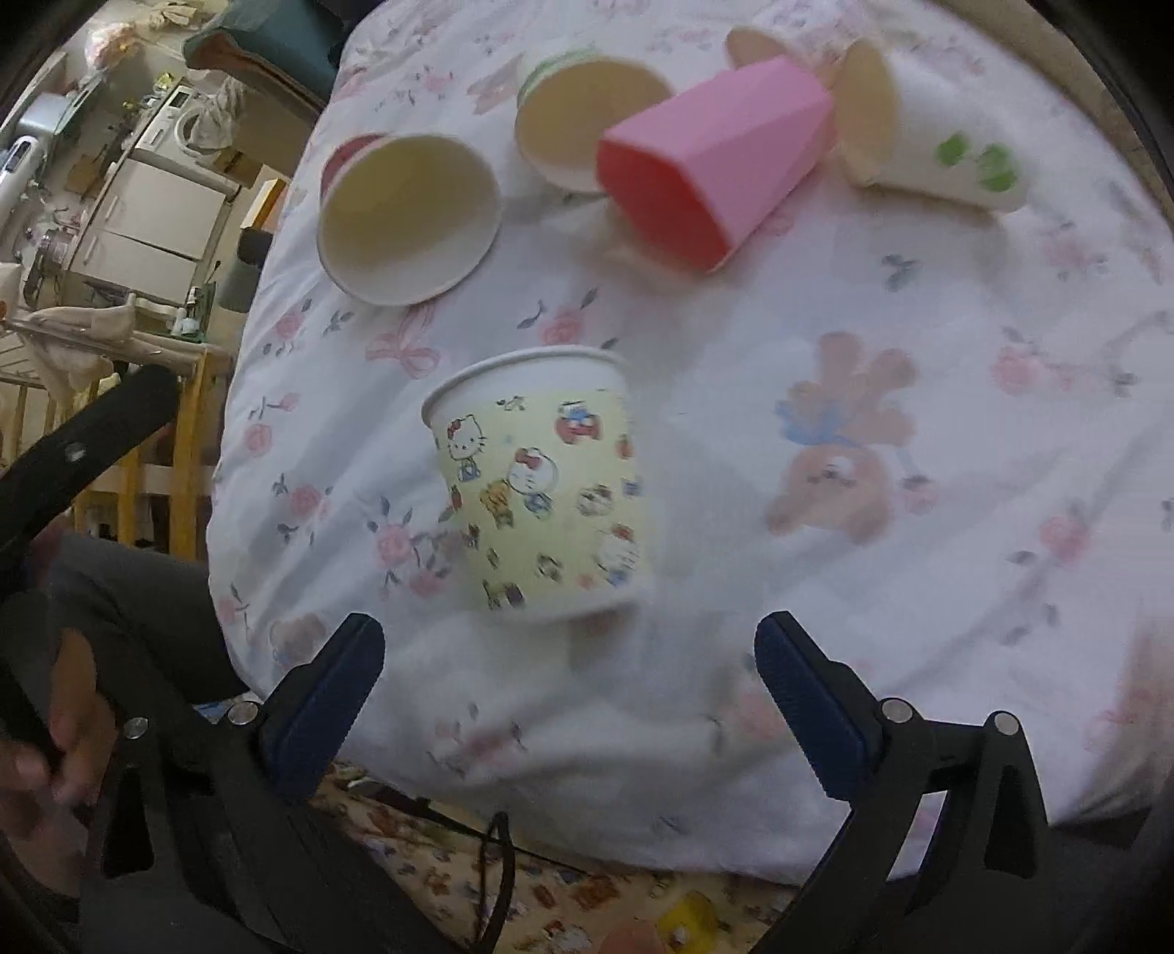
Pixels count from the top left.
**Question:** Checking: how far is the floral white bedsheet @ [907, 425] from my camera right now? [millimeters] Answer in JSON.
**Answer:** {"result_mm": 124}

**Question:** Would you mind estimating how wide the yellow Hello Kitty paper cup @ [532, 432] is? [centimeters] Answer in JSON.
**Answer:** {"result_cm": 5.6}

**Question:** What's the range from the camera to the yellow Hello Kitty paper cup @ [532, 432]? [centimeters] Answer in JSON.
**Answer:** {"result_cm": 11.8}

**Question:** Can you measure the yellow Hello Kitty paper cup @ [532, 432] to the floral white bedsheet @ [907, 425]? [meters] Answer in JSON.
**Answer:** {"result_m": 0.128}

